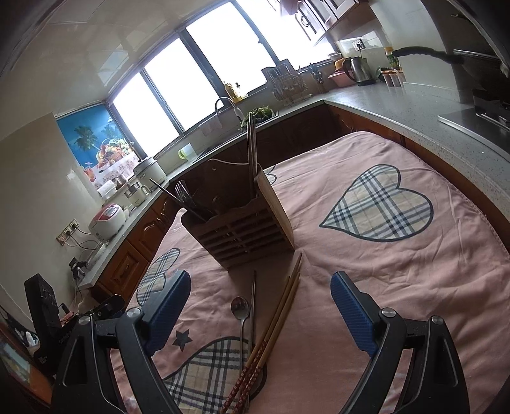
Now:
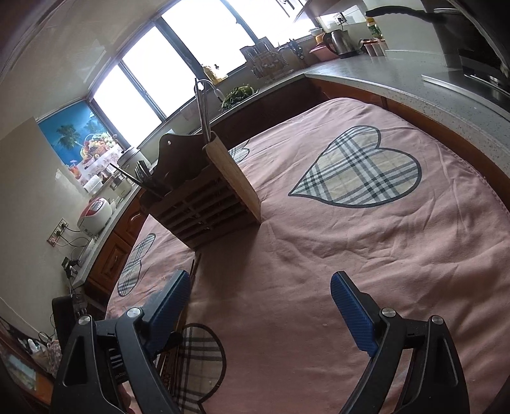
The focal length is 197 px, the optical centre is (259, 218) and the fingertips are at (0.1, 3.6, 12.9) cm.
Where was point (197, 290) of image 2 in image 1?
[233, 306]
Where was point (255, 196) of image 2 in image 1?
[290, 225]
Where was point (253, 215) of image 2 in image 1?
[289, 243]
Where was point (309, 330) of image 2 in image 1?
[343, 340]
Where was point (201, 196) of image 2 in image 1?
[245, 223]
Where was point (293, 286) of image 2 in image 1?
[329, 305]
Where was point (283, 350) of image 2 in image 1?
[320, 357]
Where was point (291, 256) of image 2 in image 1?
[325, 280]
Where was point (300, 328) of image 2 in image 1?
[336, 338]
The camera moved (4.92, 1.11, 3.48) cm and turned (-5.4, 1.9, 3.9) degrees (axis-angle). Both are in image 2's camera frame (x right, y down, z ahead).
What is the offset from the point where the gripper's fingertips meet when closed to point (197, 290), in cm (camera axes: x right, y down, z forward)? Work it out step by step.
Match in image 1: (233, 306)
Lens distortion: too large to triangulate
Depth ≈ 26.2 cm
Right of the camera ≈ -8.9 cm
Down from the camera ≈ 10.4 cm
From the fingertips = (right, down, depth) - fingertips = (-8.9, 10.4, 26.2) - (0.1, 3.6, 12.9) = (-9.0, 6.8, 13.3) cm
If I closed now, would that point be between the fingertips? no
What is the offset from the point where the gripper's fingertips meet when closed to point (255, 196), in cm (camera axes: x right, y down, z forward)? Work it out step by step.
Match in image 1: (290, 225)
Lens distortion: small
With the camera's turn undone = (290, 225) rotated by (5.4, -1.9, -3.9) degrees = (283, 205)
Shift in x = 283 - 255 = 28 px
Pixels from centre = 283 - 259 = 24 px
Depth = (focal length × move right - pixels from centre × move ahead) / shift = (197 × 4.92 - 24 × 3.48) / 28 = (969.24 - 83.52) / 28 = 885.72 / 28 = 31.6 cm
Right of the camera ≈ -0.5 cm
Down from the camera ≈ -3.6 cm
From the fingertips = (right, down, depth) - fingertips = (-0.5, -3.6, 31.6) - (0.1, 3.6, 12.9) = (-0.6, -7.2, 18.7) cm
If I closed now, would that point be between the fingertips? no
